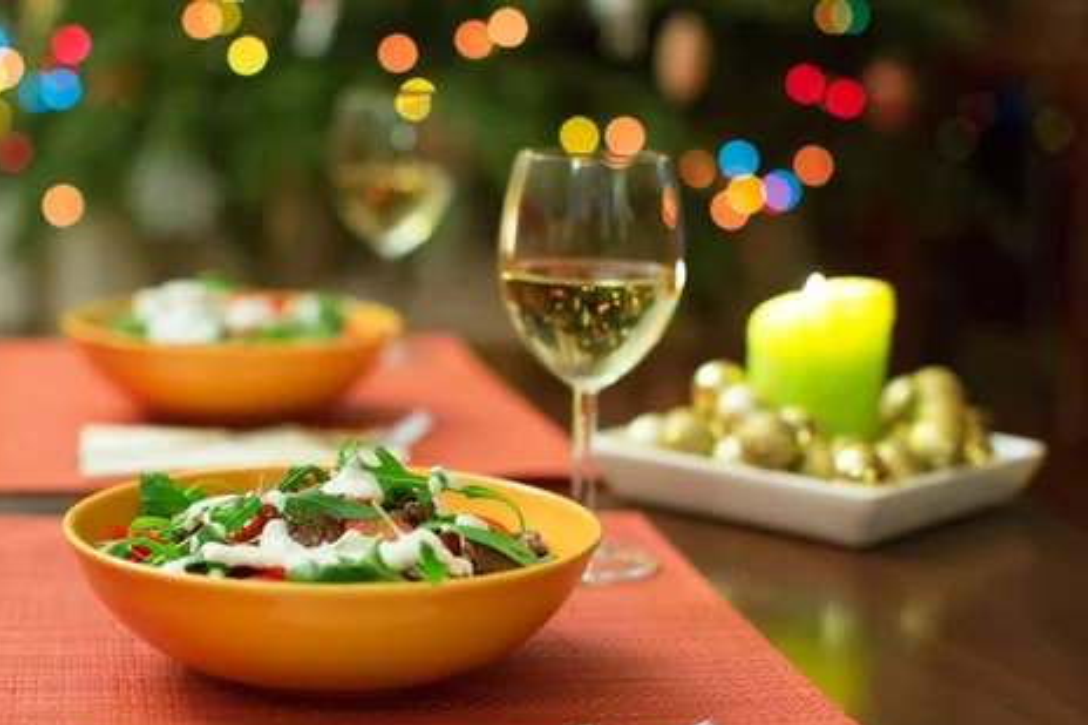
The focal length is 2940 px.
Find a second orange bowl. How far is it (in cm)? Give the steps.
Position in the image: (233, 367)
Opposite edges: (83, 355), (371, 367)
Span in pixels = √((371 - 83)² + (367 - 355)²) = 288 px
Real span ≈ 15.3 cm
Distance = focal length × real span / span in pixels = 2940 × 15.3 / 288 = 156.2 cm
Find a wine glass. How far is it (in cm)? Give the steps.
Position in the image: (592, 287)
Opposite edges: (587, 156), (606, 578)
Span in pixels = √((606 - 587)² + (578 - 156)²) = 422 px
Real span ≈ 17.6 cm
Distance = focal length × real span / span in pixels = 2940 × 17.6 / 422 = 122.6 cm
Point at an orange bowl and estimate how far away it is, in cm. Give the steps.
Position in the image: (336, 613)
Opposite edges: (102, 599), (575, 585)
Span in pixels = √((575 - 102)² + (599 - 585)²) = 473 px
Real span ≈ 16.3 cm
Distance = focal length × real span / span in pixels = 2940 × 16.3 / 473 = 101.3 cm
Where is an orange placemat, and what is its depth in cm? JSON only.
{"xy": [592, 665], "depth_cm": 110.4}
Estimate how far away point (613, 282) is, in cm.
121.4
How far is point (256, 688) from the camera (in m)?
1.053
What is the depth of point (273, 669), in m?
1.016
